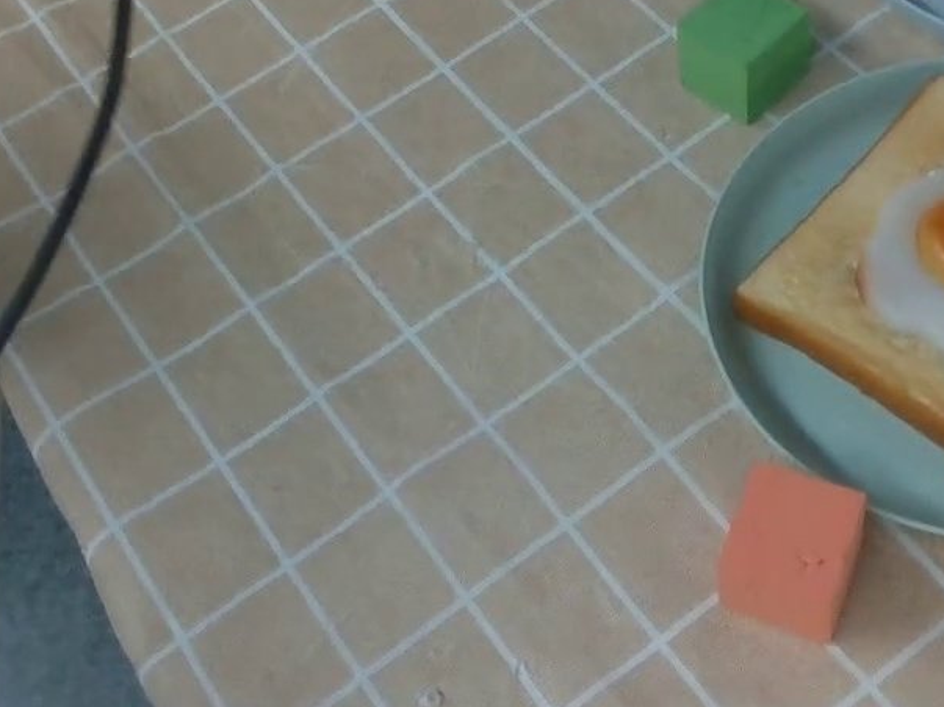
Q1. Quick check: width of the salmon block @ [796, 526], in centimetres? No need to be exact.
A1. about 4 cm

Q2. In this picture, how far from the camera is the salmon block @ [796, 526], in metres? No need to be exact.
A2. about 0.41 m

